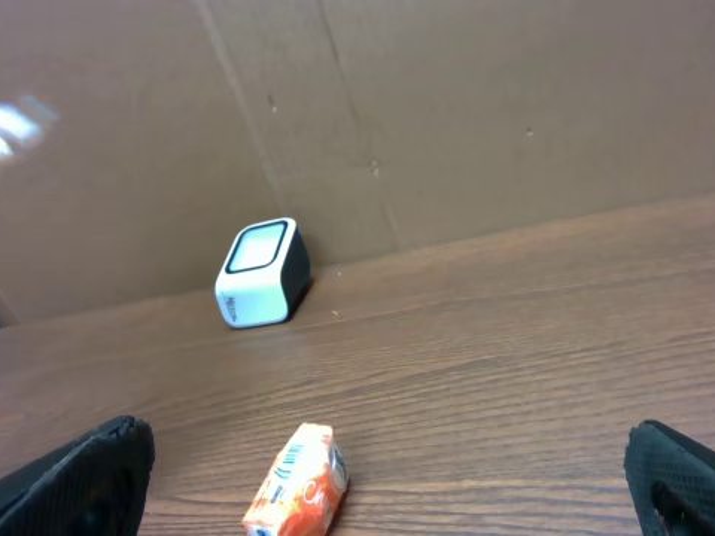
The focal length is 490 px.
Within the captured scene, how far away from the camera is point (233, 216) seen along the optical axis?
710 millimetres

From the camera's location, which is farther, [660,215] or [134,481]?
[660,215]

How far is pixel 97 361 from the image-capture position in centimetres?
65.8

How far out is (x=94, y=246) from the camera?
0.81 metres

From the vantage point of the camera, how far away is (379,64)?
0.56m

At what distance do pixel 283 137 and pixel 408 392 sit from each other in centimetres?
38.5

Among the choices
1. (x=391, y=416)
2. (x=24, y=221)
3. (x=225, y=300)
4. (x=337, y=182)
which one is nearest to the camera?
(x=391, y=416)

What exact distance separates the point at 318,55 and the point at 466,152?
21.0 centimetres

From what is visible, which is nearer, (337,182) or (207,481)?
(207,481)

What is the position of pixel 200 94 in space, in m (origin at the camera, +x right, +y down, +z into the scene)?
(-0.200, -0.222, 0.634)

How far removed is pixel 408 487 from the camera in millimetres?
311

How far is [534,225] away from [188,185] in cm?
47.9

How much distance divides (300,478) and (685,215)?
47.9cm

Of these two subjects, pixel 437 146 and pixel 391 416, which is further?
pixel 437 146

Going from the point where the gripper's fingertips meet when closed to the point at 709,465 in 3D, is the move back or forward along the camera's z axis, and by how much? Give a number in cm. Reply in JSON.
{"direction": "back", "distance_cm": 2.6}

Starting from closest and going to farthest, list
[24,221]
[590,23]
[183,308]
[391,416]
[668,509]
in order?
[668,509]
[391,416]
[590,23]
[183,308]
[24,221]

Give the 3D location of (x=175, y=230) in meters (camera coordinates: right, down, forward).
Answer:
(-0.272, -0.057, 0.750)

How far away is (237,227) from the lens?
0.72 metres

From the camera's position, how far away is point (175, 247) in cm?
76.6

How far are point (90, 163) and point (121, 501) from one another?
755 millimetres

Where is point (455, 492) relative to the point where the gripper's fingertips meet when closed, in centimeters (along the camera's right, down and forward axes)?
(5.3, 10.5, 20.0)

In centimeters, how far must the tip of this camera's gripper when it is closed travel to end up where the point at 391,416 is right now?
29.4

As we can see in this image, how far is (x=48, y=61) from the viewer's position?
2.199 ft

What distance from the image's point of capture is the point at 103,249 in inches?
31.76

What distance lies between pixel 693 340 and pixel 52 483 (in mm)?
393

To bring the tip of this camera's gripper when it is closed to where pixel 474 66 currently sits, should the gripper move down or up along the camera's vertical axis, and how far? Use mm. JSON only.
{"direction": "up", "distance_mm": 262}

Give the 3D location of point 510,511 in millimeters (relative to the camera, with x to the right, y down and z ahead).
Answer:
(88, 140, 271)
